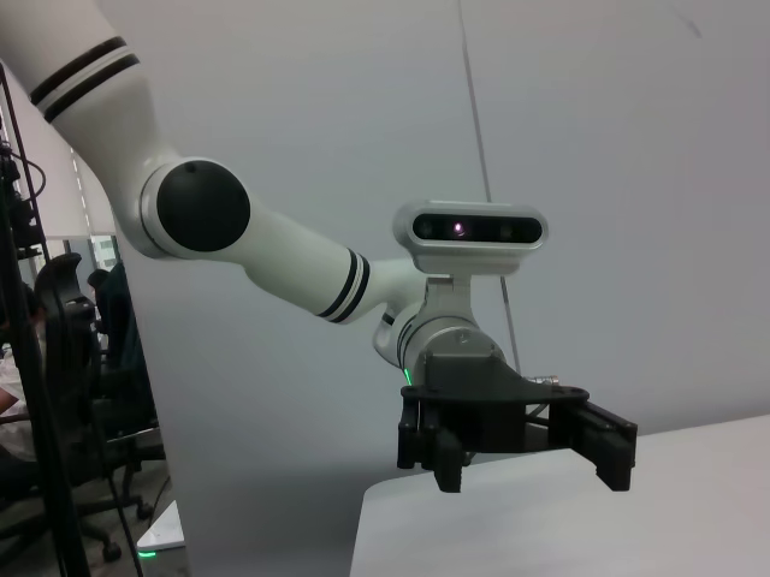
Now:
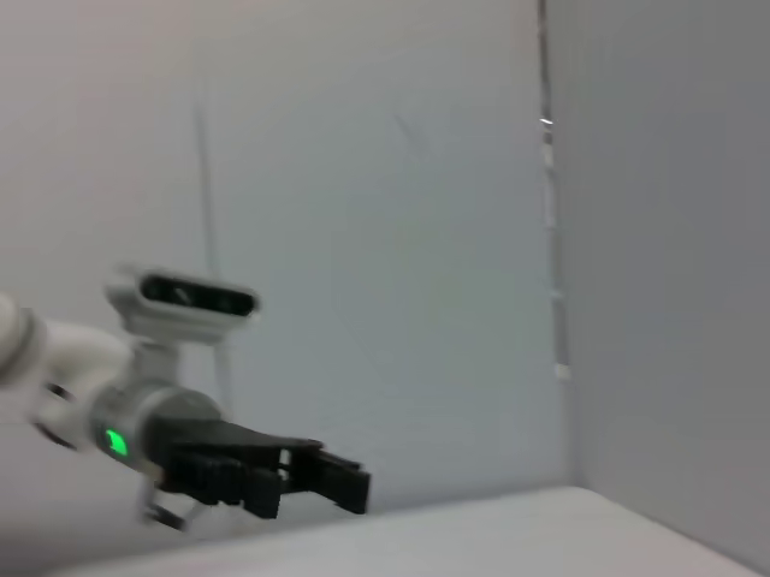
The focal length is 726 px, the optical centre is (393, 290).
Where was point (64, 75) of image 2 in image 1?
[340, 44]
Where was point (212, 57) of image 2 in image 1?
out of view
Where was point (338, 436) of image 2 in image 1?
[640, 359]
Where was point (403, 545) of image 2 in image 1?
[731, 465]
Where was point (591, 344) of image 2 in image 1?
out of view
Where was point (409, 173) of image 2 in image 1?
[691, 70]
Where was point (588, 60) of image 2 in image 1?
out of view
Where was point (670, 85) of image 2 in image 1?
out of view
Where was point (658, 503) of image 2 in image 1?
out of view
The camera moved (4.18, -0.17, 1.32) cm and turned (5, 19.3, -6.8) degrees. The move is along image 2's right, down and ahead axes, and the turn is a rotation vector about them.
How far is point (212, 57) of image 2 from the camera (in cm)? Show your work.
In image 1: out of view, so can't triangulate
Estimated depth ≈ 80.5 cm
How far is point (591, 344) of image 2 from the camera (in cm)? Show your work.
In image 1: out of view, so can't triangulate
Estimated depth ≈ 89.3 cm
